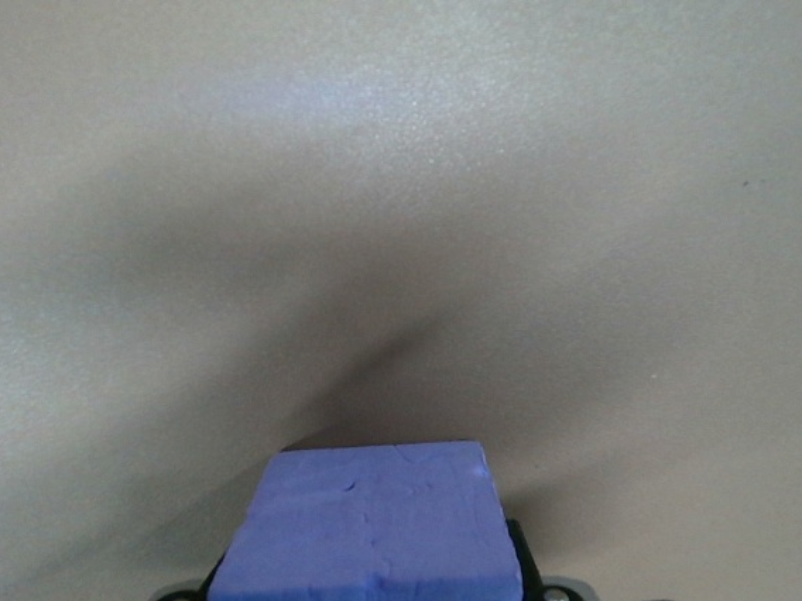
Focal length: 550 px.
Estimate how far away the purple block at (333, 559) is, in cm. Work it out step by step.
True size ≈ 5.7 cm
Endpoints: (225, 559), (516, 559)
Size in pixels = 516 - 225 = 291 px
Depth = focal length * true size / size in pixels = 550 * 5.7 / 291 = 10.8 cm
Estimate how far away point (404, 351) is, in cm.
15.0
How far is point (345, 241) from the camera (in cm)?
14.0
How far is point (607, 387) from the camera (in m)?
0.157
